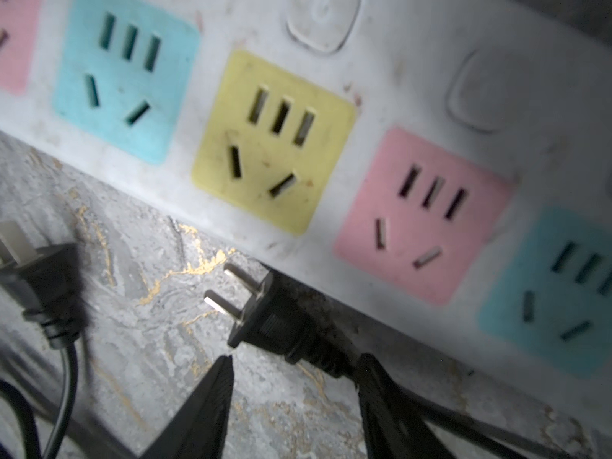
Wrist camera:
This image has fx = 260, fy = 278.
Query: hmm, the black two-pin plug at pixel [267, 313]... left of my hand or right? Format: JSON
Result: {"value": "left"}
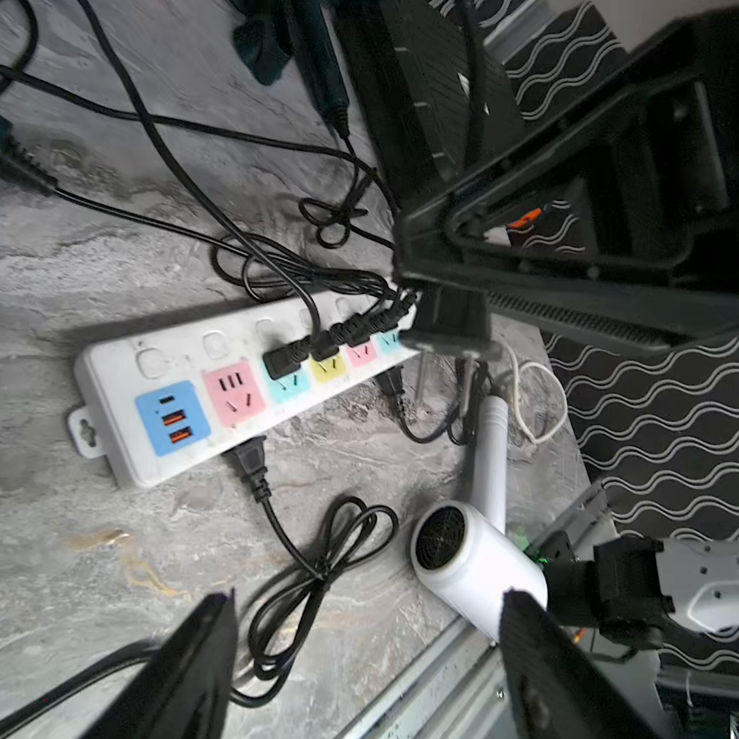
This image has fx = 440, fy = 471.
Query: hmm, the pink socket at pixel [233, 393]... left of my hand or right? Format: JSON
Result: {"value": "left"}
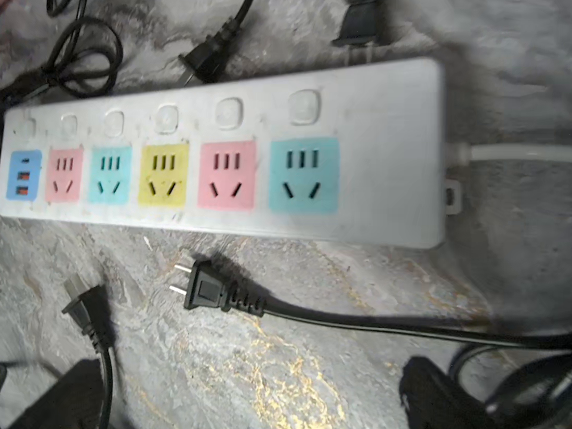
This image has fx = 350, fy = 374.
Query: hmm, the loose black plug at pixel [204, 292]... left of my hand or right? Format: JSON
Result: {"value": "left"}
